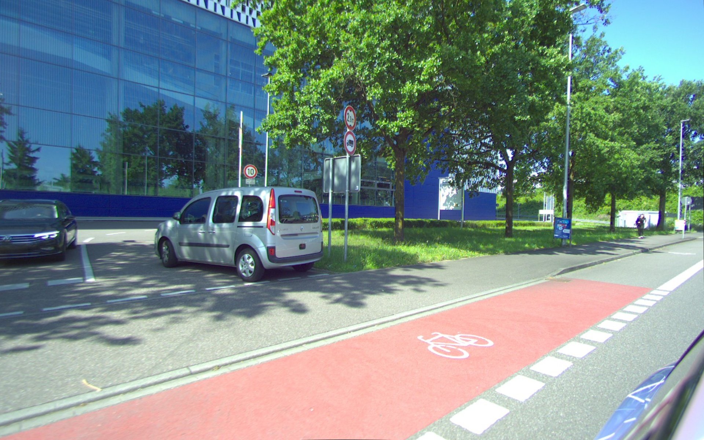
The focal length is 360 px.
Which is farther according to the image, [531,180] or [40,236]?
[531,180]

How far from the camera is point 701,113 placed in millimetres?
34043

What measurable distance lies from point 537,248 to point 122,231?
19144mm

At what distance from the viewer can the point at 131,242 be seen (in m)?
13.6

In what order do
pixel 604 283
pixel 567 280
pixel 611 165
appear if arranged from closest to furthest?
pixel 604 283, pixel 567 280, pixel 611 165

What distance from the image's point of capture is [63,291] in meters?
5.80

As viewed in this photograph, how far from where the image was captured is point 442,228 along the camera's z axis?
986 inches

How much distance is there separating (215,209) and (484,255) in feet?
27.7

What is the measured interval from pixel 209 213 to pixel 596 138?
17.7 metres

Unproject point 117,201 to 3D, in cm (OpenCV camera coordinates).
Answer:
(-1671, -97, 2644)

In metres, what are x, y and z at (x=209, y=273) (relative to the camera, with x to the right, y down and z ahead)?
(-2.89, 1.16, 7.66)

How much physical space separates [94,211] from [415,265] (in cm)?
2547

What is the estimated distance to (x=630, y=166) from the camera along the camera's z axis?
23992 mm

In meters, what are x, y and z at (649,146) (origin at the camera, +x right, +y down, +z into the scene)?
(25.53, -5.68, 30.73)

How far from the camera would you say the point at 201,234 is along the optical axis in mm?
7506

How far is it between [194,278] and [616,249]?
1638 centimetres

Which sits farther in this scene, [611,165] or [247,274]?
[611,165]

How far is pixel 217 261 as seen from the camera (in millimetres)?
7367

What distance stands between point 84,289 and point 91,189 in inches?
943

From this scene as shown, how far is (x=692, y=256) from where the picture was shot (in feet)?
46.8

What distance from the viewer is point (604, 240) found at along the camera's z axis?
65.6 feet

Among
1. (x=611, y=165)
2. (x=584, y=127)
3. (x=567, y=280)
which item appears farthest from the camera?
(x=611, y=165)

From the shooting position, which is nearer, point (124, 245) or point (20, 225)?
point (20, 225)
